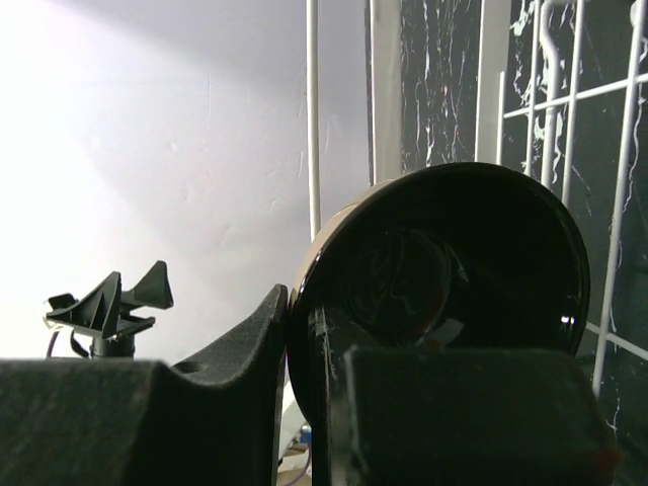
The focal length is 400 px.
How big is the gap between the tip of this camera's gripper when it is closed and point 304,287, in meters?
0.027

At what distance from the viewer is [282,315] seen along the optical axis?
0.413ft

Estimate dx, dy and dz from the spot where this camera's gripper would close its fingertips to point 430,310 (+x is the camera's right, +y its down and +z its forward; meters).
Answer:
(0.053, 0.010, 0.020)

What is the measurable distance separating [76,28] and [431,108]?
0.753 m

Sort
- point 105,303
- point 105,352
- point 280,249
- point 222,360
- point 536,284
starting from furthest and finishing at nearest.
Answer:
1. point 280,249
2. point 105,352
3. point 105,303
4. point 536,284
5. point 222,360

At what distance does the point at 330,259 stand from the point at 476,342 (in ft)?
0.252

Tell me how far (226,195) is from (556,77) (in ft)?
2.402

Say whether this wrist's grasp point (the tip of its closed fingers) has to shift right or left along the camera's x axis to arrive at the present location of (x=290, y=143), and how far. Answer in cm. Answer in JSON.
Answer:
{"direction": "left", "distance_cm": 6.6}

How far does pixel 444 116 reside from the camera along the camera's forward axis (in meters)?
0.393

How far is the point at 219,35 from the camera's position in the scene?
0.796 metres

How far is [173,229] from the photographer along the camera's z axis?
2.884 feet

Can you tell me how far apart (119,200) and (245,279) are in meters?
0.321

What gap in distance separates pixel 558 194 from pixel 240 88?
2.403 ft

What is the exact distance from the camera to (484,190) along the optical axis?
139 mm

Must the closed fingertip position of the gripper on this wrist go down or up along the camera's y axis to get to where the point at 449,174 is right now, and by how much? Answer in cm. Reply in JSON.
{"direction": "up", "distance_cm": 4.1}

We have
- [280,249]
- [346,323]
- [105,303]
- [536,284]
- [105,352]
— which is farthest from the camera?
[280,249]

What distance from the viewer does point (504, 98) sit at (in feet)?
0.919

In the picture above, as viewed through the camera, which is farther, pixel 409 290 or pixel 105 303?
pixel 105 303

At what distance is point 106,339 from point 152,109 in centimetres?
51.1

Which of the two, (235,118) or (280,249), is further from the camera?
(280,249)

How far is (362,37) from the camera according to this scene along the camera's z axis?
0.811 meters

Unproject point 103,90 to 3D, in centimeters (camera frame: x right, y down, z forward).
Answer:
(-45.2, -31.9, 80.7)

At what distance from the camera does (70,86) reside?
0.801 meters

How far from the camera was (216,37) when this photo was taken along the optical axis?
797mm

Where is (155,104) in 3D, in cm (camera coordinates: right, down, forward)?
(-35.1, -29.4, 81.9)

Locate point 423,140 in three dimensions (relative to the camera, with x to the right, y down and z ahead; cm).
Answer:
(11.6, -12.4, 46.4)
